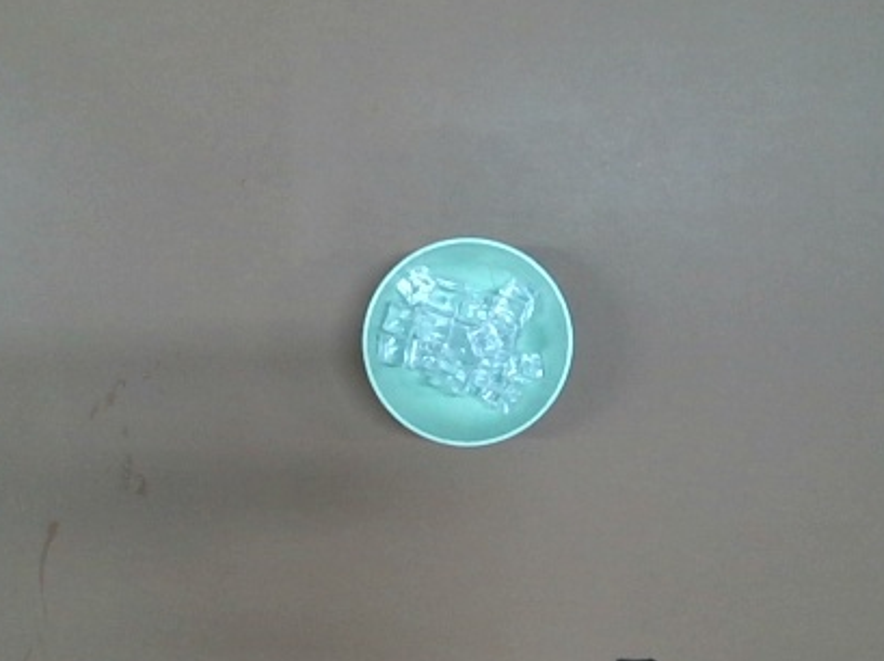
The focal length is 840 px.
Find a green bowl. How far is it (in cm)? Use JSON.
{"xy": [474, 262], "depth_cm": 55.7}
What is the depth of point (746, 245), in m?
0.568
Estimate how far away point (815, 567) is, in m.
0.602
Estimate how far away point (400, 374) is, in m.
0.564
